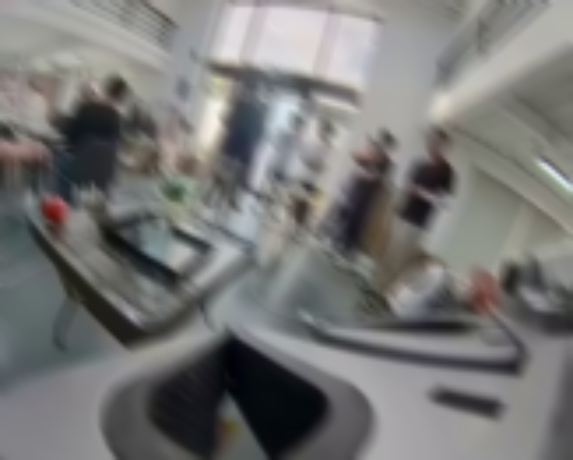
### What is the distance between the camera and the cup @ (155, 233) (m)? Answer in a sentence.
The cup @ (155, 233) has a depth from the camera of 0.53 m.

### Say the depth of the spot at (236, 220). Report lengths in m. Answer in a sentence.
Along the camera's viewing axis, the spot at (236, 220) is 3.04 m out.

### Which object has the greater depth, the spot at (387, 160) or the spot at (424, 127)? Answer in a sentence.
Of the two, the spot at (387, 160) and the spot at (424, 127), the farther is the spot at (424, 127).

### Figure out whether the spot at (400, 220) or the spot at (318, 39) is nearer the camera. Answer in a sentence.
Between the spot at (318, 39) and the spot at (400, 220), the one closer to the camera is the spot at (400, 220).

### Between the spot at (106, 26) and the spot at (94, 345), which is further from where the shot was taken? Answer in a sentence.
Ranking the spot at (94, 345) and the spot at (106, 26) by depth, the farther comes out as the spot at (106, 26).

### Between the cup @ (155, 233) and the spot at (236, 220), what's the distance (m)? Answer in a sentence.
The actual distance between the cup @ (155, 233) and the spot at (236, 220) is close to 2.54 m.

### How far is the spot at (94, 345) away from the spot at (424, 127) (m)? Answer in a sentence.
The 3D distance between the spot at (94, 345) and the spot at (424, 127) comes to 5.05 m.

